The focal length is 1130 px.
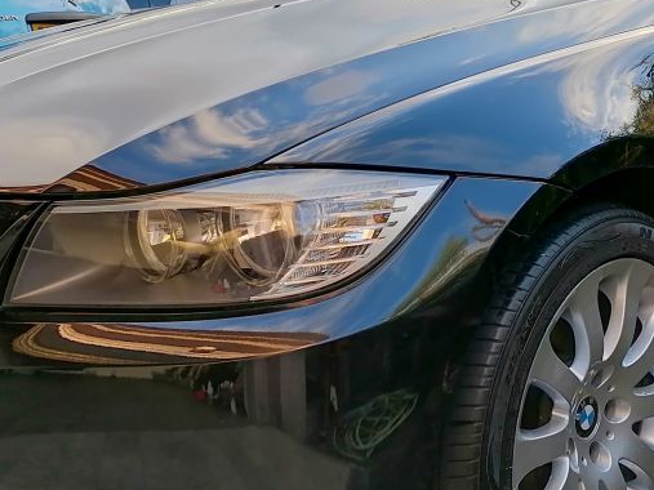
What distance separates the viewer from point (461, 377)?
1.69m

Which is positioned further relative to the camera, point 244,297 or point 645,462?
point 645,462

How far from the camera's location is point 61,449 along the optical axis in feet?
5.42

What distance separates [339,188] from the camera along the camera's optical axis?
5.35ft

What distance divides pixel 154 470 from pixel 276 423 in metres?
0.19

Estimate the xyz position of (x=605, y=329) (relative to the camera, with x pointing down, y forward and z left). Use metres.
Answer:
(0.15, 1.97, -0.49)

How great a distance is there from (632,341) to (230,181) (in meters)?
0.83

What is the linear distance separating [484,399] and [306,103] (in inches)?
20.8

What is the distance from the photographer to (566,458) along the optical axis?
6.21 ft

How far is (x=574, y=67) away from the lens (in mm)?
1932

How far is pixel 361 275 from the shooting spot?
62.7 inches

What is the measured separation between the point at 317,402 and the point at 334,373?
0.15ft

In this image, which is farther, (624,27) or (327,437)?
(624,27)

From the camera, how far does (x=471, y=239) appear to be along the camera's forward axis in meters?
1.68

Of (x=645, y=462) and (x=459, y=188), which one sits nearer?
(x=459, y=188)

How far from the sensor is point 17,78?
212 centimetres

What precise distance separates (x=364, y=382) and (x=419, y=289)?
15cm

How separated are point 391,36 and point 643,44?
48cm

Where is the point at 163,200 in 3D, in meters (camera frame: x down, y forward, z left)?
(-0.06, 1.63, 0.23)

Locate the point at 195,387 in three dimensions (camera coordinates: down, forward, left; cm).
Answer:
(19, 156, 18)

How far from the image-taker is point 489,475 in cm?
172
